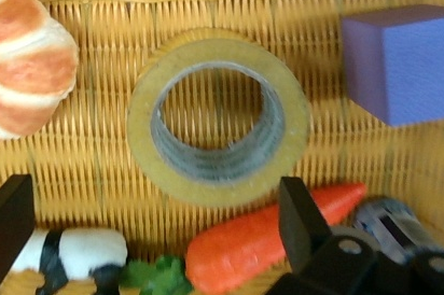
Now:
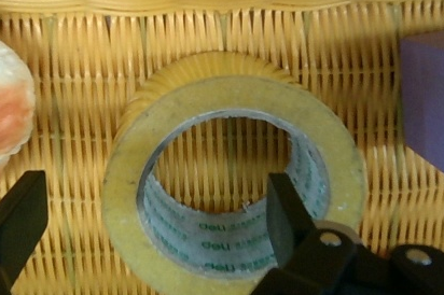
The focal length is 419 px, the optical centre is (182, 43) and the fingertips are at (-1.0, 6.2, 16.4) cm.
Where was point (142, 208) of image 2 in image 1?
[153, 133]
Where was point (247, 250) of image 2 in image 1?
[229, 168]
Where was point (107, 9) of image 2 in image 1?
out of view
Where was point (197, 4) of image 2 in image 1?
out of view
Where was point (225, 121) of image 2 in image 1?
[213, 75]
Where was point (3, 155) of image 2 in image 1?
[58, 97]
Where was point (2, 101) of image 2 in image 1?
[58, 58]
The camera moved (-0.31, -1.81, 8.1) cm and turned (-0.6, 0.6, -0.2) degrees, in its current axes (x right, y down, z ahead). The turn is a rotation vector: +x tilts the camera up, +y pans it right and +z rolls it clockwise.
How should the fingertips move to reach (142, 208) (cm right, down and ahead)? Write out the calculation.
Same point in image 1: (153, 133)
Lens distortion: small
Without the rotation = (153, 133) rotated by (0.6, -0.6, 0.2) degrees = (148, 128)
Parallax in y = 128 − 208 = -80 px
Pixels from centre = 128 − 43 = 85 px
Depth = (focal length × move down − pixels from centre × move ahead) ÷ parallax = (419 × (-1.81) − 85 × 8.1) ÷ (-80) = (-758.39 − 688.5) ÷ (-80) = -1446.89 ÷ (-80) = 18.1 cm
Right of the camera = (x − centre x) × depth ÷ focal length = (142 − 182) × 18.1 ÷ 419 = -1.7 cm
Down from the camera = (y − centre y) × depth ÷ focal length = (208 − 43) × 18.1 ÷ 419 = 7.1 cm
From the fingertips = (right, down, depth) − fingertips = (-1.7, 7.1, 18.1) − (-1.0, 6.2, 16.4) = (-0.7, 0.9, 1.7) cm
Would the fingertips close on that exact spot? no
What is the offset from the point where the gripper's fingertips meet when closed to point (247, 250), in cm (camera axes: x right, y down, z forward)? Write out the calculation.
Same point in image 1: (229, 168)
Lens distortion: small
Without the rotation = (229, 168) rotated by (0.6, -0.6, 0.2) degrees = (224, 163)
Parallax in y = 163 − 250 = -87 px
Pixels from centre = 163 − 43 = 120 px
Depth = (focal length × move down − pixels from centre × move ahead) ÷ parallax = (419 × (-1.81) − 120 × 8.1) ÷ (-87) = (-758.39 − 972) ÷ (-87) = -1730.39 ÷ (-87) = 19.9 cm
Right of the camera = (x − centre x) × depth ÷ focal length = (247 − 182) × 19.9 ÷ 419 = 3.1 cm
Down from the camera = (y − centre y) × depth ÷ focal length = (250 − 43) × 19.9 ÷ 419 = 9.8 cm
From the fingertips = (right, down, depth) − fingertips = (3.1, 9.8, 19.9) − (-1.0, 6.2, 16.4) = (4.1, 3.6, 3.5) cm
Would the fingertips close on that exact spot? no
